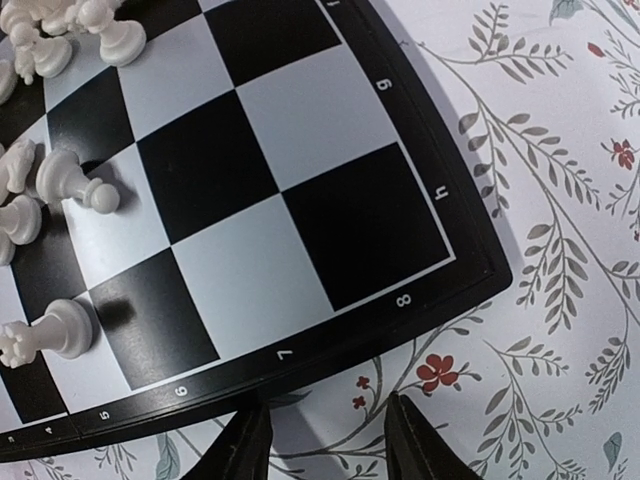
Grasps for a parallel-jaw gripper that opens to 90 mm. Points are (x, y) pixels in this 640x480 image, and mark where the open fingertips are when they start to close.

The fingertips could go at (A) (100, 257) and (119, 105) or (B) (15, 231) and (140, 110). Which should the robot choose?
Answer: B

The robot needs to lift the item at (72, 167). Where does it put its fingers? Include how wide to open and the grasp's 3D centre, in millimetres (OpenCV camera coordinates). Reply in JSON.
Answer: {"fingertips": [[57, 262], [95, 98]], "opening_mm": 50, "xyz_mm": [-73, -17, 80]}

